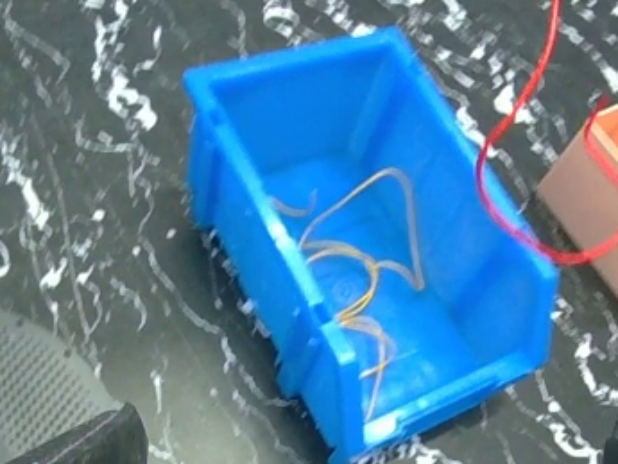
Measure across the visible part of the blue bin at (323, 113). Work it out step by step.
Real size ≈ 25.1 cm
Edges: (276, 52), (461, 413)
Apparent size = sqrt((461 - 276)^2 + (413 - 52)^2) = 406 px
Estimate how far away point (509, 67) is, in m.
0.70
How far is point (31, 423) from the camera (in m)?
0.39
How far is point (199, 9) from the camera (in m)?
0.62
